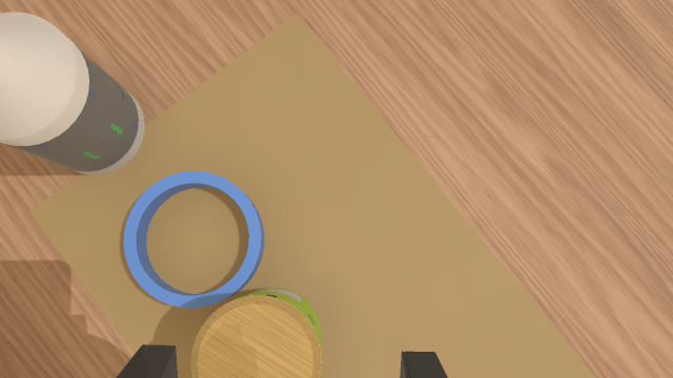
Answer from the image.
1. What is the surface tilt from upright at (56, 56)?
approx. 32°
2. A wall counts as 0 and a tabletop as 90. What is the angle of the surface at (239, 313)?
approx. 89°
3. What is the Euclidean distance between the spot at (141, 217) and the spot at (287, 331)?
approx. 15.8 cm
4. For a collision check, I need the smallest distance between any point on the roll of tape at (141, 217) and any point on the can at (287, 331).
approx. 0.7 cm
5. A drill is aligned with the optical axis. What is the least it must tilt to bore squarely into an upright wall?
approx. 83°
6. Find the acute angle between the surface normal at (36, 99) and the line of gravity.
approx. 58°
